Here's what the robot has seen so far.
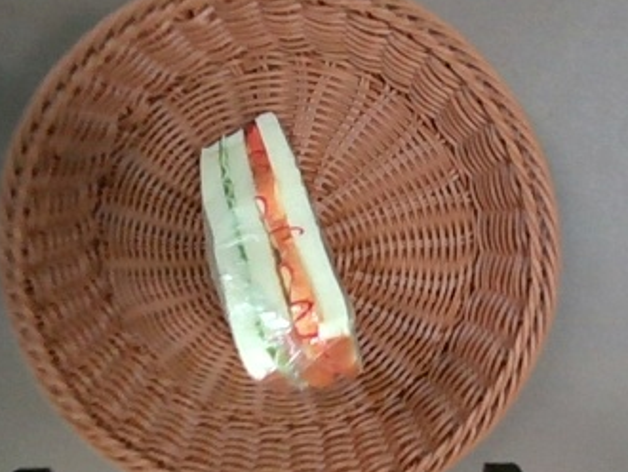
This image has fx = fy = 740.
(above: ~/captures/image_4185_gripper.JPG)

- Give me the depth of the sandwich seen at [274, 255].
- 34.4 cm
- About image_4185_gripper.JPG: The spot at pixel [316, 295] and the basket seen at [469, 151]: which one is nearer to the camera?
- the spot at pixel [316, 295]
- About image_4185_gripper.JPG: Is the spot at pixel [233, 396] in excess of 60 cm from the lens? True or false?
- false
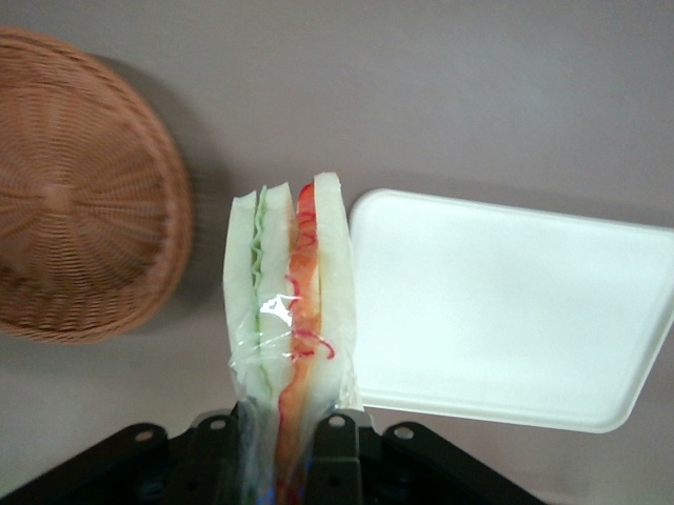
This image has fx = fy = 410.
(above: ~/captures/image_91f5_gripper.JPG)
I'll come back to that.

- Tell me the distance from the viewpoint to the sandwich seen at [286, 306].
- 13.4 cm
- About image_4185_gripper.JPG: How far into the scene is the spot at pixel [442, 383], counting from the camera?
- 41.5 cm
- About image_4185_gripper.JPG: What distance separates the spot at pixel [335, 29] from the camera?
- 38.0 cm
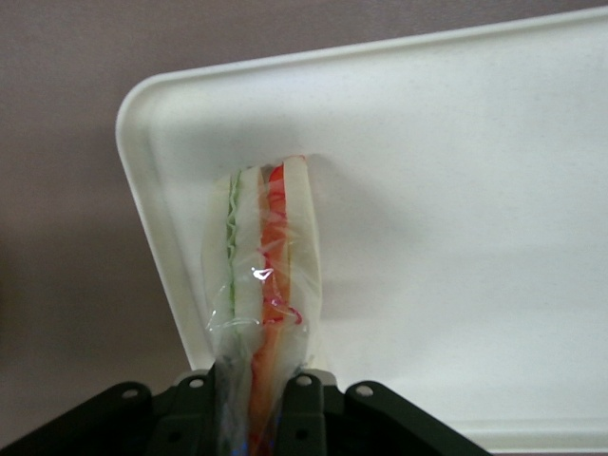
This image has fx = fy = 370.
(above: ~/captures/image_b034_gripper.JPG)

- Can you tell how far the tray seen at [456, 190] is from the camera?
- 19.3 cm
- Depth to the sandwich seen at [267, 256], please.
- 14.1 cm
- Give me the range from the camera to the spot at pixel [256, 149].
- 19.4 cm
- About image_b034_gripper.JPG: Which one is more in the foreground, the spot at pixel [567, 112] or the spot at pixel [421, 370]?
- the spot at pixel [567, 112]
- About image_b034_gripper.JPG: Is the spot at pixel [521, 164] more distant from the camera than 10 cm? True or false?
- true
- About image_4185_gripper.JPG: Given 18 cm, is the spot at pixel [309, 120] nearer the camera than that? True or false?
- false
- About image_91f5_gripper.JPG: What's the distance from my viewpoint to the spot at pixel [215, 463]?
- 9.2 cm
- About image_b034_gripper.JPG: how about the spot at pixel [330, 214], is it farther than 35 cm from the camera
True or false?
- false
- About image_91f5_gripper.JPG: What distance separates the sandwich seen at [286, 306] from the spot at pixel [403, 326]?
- 35.4 cm
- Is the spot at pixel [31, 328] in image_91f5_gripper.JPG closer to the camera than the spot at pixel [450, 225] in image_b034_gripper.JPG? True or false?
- false
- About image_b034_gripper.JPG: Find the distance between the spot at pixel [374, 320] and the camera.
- 23.0 cm
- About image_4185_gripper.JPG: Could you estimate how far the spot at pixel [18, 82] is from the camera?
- 43.9 cm
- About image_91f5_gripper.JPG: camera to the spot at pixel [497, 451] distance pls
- 53.0 cm
